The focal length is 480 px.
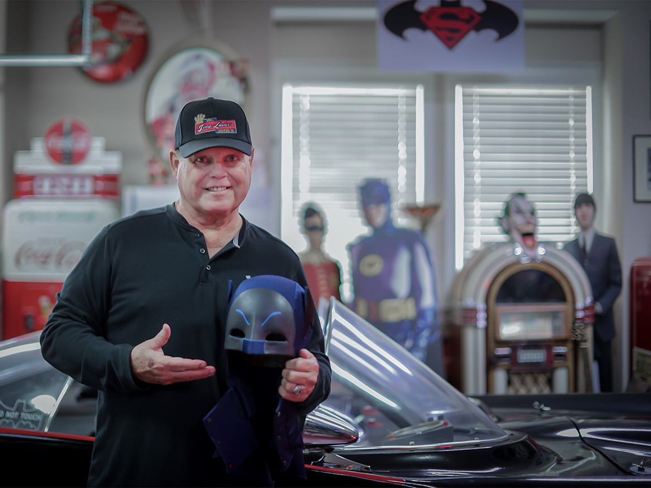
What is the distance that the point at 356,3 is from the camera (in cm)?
358

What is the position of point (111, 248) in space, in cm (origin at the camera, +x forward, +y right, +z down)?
(107, -48, 1)

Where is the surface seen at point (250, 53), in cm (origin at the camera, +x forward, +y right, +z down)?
(346, -54, -138)

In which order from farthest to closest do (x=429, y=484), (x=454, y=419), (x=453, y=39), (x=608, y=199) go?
1. (x=608, y=199)
2. (x=453, y=39)
3. (x=454, y=419)
4. (x=429, y=484)

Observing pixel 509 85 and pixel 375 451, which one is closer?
pixel 375 451

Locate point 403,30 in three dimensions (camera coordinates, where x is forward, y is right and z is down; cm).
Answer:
(307, 50, -137)

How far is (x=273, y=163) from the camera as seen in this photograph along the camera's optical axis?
3710mm

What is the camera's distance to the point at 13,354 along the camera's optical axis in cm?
144

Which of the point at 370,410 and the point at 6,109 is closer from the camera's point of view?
the point at 370,410

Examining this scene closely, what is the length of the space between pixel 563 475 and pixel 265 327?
0.95 m

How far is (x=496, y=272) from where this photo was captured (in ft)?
10.3

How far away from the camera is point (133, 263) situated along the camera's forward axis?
1056 millimetres

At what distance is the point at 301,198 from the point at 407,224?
0.88 m

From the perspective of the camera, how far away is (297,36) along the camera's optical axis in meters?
3.87

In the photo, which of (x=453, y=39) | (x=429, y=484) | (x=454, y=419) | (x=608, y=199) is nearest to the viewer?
(x=429, y=484)

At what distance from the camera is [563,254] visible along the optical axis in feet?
10.5

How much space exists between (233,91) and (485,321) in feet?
7.62

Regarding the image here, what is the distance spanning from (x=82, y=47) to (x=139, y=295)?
2658 mm

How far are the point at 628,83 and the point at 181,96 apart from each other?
128 inches

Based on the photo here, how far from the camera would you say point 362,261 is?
130 inches

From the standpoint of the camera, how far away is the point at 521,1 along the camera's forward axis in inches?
123

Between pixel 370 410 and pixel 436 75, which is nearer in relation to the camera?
pixel 370 410

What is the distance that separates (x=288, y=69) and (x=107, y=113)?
4.69 ft
